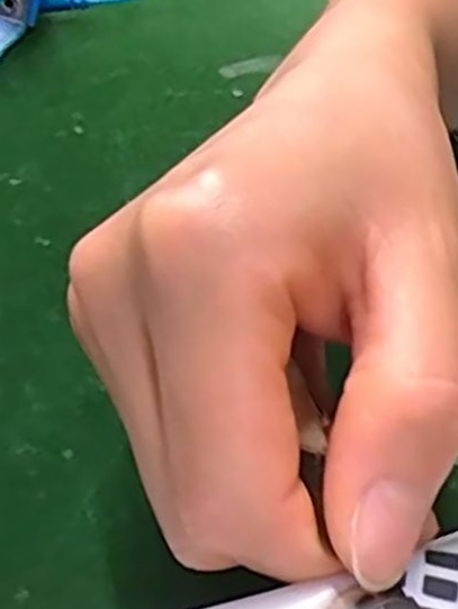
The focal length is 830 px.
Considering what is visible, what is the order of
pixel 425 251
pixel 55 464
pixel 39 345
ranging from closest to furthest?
pixel 425 251
pixel 55 464
pixel 39 345

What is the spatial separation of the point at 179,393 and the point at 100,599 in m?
0.094

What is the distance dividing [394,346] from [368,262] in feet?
0.057

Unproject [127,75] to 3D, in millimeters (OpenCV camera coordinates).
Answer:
(-43, -98, 358)

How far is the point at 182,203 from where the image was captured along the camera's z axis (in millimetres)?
131

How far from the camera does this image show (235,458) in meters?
0.125

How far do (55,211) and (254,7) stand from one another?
171 mm

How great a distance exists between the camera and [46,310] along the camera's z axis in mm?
265

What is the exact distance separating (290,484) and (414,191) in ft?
0.195

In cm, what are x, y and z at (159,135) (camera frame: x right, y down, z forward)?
(-2.7, -6.7, 32.8)

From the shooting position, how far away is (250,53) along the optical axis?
1.218 ft

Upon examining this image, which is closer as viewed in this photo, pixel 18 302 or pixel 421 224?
pixel 421 224

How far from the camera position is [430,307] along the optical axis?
0.448 feet

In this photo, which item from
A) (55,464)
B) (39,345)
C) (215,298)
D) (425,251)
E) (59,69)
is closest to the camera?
(215,298)

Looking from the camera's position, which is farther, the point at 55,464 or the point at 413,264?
the point at 55,464

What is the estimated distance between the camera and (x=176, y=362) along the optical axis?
5.07 inches

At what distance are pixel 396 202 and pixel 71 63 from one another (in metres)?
0.251

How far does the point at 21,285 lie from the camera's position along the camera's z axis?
0.273m

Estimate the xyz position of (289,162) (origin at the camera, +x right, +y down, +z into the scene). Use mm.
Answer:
(10, -24, 140)

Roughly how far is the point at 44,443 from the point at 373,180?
128mm

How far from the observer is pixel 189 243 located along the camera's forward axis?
127 mm

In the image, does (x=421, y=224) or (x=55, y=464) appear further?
(x=55, y=464)

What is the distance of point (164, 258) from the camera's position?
0.416ft
